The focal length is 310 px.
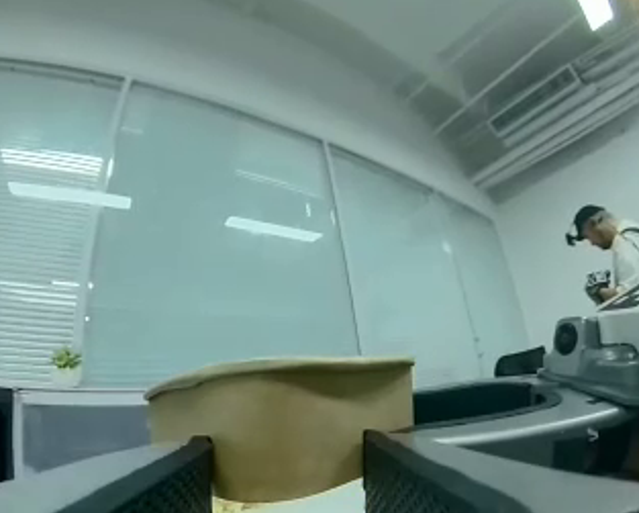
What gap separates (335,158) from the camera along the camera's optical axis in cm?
175.1

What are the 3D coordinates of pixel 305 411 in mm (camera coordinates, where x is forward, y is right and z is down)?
(86, -3, 47)

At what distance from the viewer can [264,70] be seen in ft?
5.613

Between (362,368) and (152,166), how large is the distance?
4.005 feet

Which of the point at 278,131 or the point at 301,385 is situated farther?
the point at 278,131

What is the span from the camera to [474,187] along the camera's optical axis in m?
2.981

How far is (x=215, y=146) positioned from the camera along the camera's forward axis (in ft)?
4.194

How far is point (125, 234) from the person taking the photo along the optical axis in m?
0.901

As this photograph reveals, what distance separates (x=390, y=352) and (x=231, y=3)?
8.075 ft

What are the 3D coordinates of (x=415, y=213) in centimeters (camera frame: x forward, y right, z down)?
(203.5, 63.6, -28.7)

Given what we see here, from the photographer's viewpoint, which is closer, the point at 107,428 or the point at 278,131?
the point at 107,428

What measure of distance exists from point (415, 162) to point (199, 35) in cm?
171.9

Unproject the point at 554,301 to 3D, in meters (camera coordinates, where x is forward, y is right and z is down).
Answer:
(2.434, 2.094, 0.354)

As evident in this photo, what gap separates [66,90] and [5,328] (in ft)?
3.235

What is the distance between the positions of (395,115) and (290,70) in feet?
3.334

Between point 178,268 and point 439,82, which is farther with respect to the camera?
point 439,82

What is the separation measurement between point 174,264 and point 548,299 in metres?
2.979

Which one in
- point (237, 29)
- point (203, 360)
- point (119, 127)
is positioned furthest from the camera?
point (237, 29)

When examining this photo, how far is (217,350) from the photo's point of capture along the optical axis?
0.935 metres

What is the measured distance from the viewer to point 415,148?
2447mm

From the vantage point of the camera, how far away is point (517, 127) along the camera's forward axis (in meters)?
2.480

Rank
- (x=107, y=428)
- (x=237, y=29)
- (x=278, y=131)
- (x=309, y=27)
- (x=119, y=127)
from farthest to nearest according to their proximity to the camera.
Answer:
(x=309, y=27), (x=237, y=29), (x=278, y=131), (x=119, y=127), (x=107, y=428)

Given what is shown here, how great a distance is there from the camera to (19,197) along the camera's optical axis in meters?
0.720
